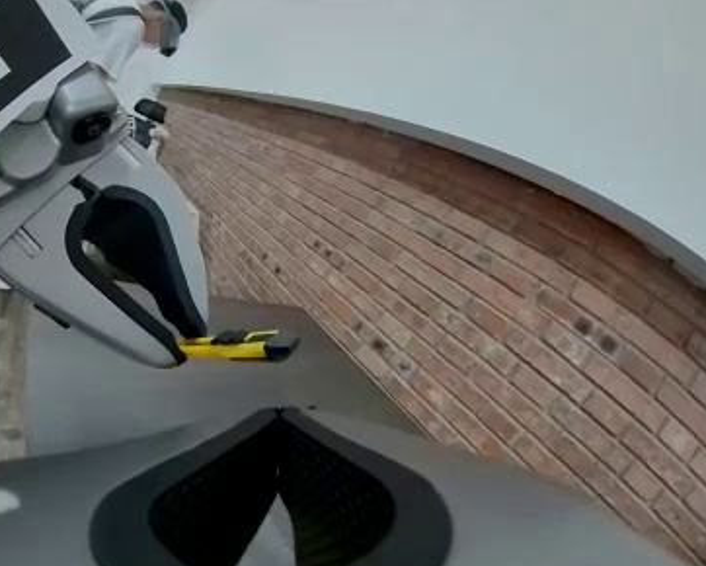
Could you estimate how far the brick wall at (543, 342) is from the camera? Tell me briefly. Somewhere near 668 millimeters.
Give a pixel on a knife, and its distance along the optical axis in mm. (231, 346), 120 millimeters
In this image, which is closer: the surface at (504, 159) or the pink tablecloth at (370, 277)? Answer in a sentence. This image doesn't seem to have a pink tablecloth in it.
